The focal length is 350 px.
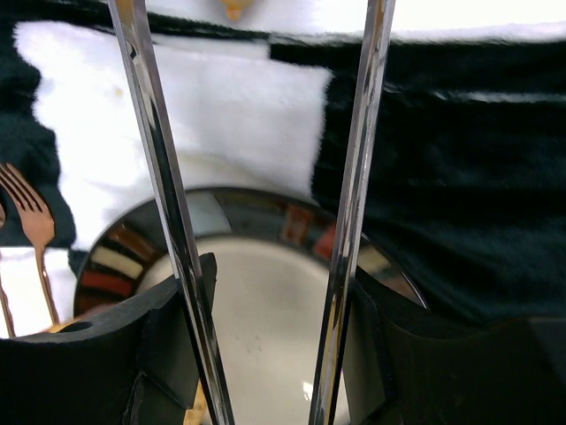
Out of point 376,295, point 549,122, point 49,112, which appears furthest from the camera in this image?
point 49,112

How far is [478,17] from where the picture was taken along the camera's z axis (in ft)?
0.52

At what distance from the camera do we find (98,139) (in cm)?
19.4

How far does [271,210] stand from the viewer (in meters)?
0.18

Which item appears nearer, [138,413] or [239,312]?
[138,413]

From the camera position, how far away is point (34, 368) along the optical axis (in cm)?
4.5

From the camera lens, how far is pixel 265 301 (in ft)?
0.69

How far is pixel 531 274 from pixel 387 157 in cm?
10.0

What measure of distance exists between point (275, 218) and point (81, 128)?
11.9cm

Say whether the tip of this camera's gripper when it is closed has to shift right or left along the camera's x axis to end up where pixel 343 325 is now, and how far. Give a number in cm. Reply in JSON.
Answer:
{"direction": "right", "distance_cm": 2.4}

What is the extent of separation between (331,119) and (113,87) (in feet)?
0.36

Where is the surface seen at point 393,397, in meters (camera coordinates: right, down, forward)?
(0.020, 0.034, 0.065)

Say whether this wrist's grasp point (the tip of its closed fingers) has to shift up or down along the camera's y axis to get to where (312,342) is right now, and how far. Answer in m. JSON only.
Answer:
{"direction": "down", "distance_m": 0.059}

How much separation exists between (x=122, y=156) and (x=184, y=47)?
0.235ft

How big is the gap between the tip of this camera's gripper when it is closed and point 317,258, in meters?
0.05

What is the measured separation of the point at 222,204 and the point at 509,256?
15.0 cm

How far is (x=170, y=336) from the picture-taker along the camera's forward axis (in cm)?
8.8

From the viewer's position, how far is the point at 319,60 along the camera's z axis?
0.16m

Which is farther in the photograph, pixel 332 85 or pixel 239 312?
pixel 239 312

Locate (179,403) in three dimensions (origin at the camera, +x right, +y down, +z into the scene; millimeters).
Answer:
(-29, 51, 94)

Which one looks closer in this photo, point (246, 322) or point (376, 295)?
point (376, 295)

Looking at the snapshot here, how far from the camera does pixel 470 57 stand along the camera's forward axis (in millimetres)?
158

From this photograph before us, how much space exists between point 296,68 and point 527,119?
10.8cm

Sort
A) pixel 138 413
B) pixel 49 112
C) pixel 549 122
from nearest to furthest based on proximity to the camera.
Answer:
pixel 138 413 < pixel 549 122 < pixel 49 112

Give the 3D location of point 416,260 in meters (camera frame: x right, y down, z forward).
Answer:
(0.069, 0.024, 0.183)

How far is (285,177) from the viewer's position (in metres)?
0.17

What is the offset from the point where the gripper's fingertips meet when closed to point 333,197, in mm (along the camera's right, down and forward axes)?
(29, -28, 21)
